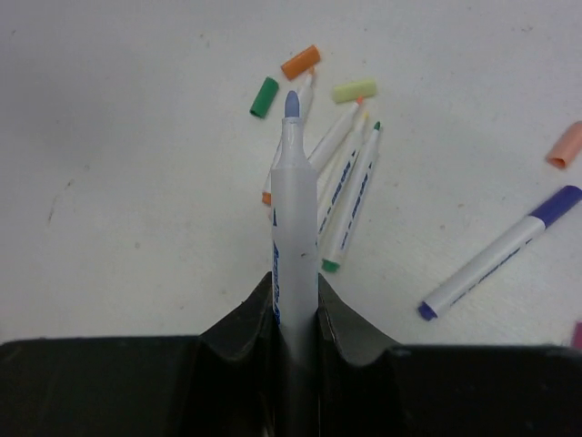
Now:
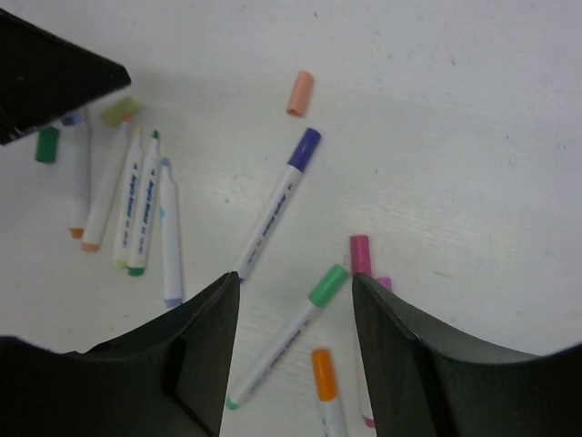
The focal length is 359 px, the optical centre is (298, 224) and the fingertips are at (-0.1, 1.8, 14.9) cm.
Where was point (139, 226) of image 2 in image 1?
[347, 220]
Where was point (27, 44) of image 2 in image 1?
out of view
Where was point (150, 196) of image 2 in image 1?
[362, 190]
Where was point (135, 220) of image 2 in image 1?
[343, 213]
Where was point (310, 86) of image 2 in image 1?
out of view
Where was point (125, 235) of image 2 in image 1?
[323, 221]
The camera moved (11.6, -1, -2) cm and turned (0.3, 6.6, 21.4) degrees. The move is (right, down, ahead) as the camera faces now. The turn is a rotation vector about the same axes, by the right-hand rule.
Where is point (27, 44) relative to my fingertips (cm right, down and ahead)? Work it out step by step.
Same point in image 1: out of view, so can't triangulate
Depth by eye ≈ 18.6 cm
Right of the camera ≈ -14.2 cm
Down from the camera ≈ -9.5 cm
From the fingertips = (right, down, depth) - fingertips = (-14.2, -9.5, 18.6) - (-0.1, 1.8, 14.9) = (-14.1, -11.3, 3.7) cm
Would closing now pinch that exact spot? no
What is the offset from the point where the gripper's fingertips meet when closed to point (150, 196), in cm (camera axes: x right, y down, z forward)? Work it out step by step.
Same point in image 1: (362, 190)
Lens distortion: small
Corrected for the turn = (362, 190) rotated by (-0.3, -6.6, -21.4) degrees = (305, 179)
Disparity in x = 305 - 150 = 155 px
Pixels from centre = 305 - 298 = 7 px
Depth = (focal length · move right - pixels from centre · move ahead) / disparity = (359 · 11.6 - 7 · (-2)) / 155 = (4164.4 - (-14)) / 155 = 4178.4 / 155 = 27.0 cm
Right of the camera = (x - centre x) · depth / focal length = (150 - 298) · 27.0 / 359 = -11.1 cm
Down from the camera = (y - centre y) · depth / focal length = (196 - 224) · 27.0 / 359 = -2.1 cm
From the fingertips = (right, down, depth) - fingertips = (-11.1, -2.1, 27.0) - (-0.1, 1.8, 14.9) = (-11.0, -3.9, 12.1) cm
Would closing now pinch that exact spot? no
